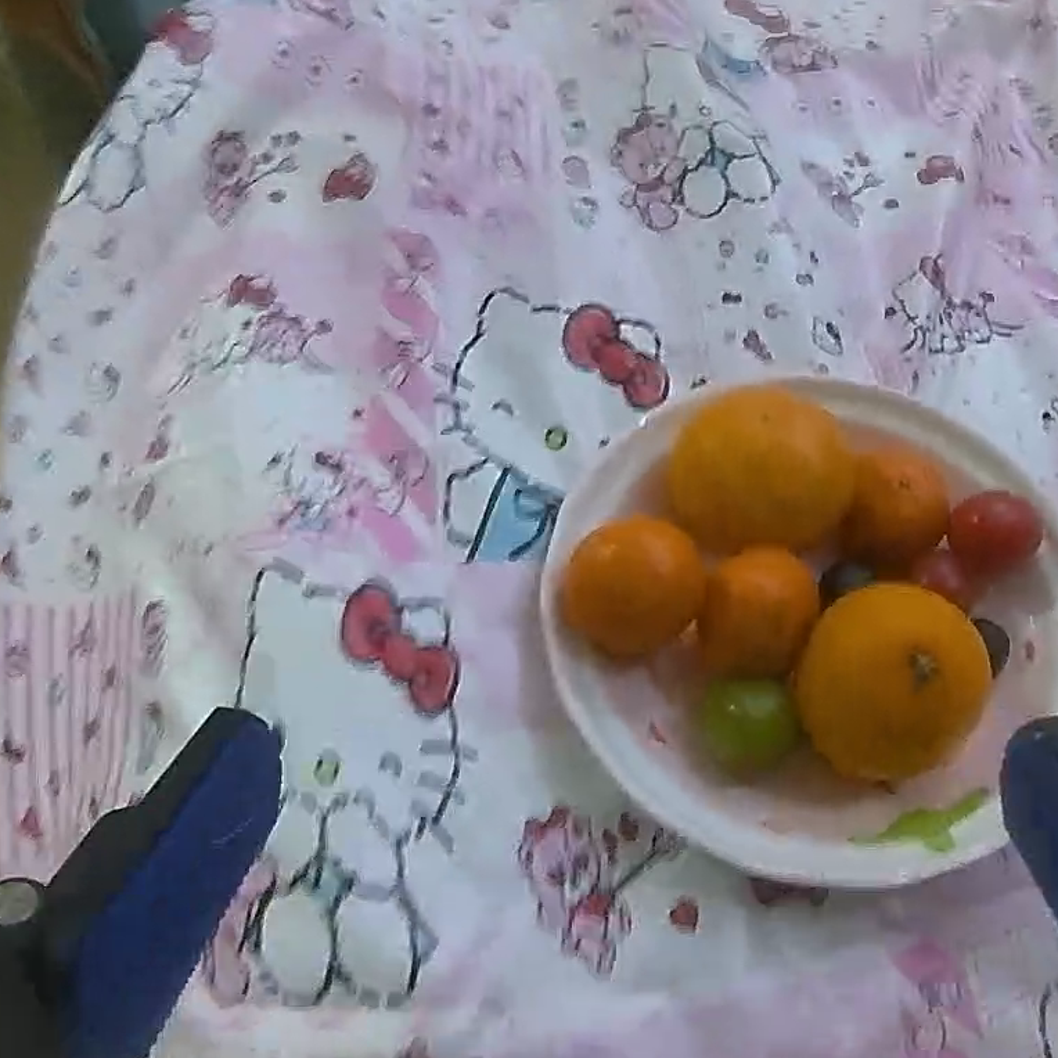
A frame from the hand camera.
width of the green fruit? 3.2 centimetres
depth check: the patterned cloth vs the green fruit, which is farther the patterned cloth
